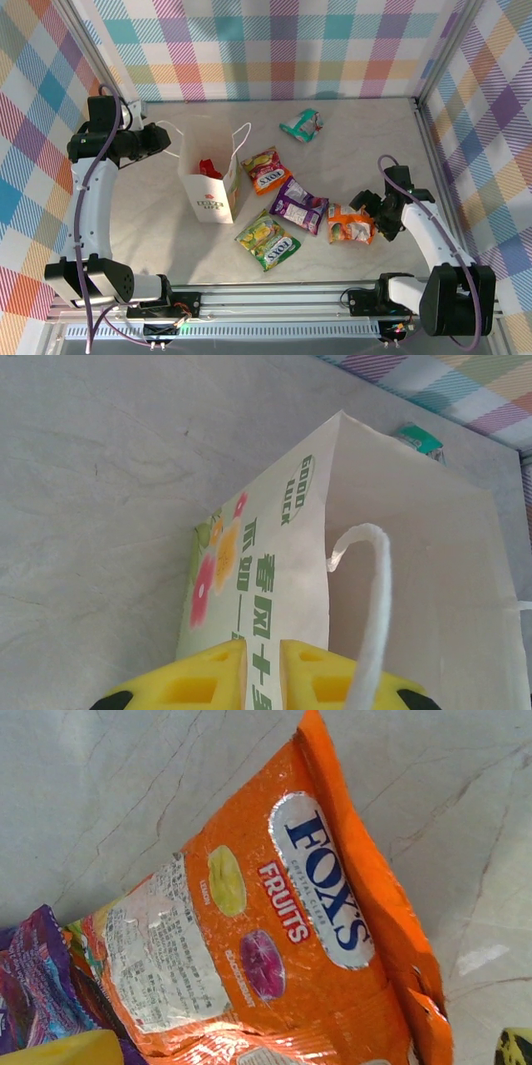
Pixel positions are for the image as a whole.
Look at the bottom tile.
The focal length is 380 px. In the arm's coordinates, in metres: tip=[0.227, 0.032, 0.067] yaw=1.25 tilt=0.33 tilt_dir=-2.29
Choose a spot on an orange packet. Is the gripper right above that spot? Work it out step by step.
Orange packet: pixel (287, 964)
Spot straight below the gripper: (313, 1036)
Gap right in the image ~ -0.007 m
Gap up in the image ~ 0.020 m
Image right, in the arm's axes = (cos(yaw), sin(yaw)) = (cos(1.25), sin(1.25)) = (0.315, 0.949)
Image up, in the arm's axes = (-sin(yaw), cos(yaw)) = (-0.949, 0.315)
Move = gap right * image right + gap up * image up = -0.007 * (0.315, 0.949) + 0.020 * (-0.949, 0.315) = (-0.021, 0.000) m
Goal = tip + move = (0.227, 0.032) + (-0.021, 0.000) = (0.206, 0.032) m
Length of the move = sqrt((-0.021)**2 + 0.000**2) = 0.021 m
Lined up (within 0.02 m)? 0.021 >= 0.02, so no
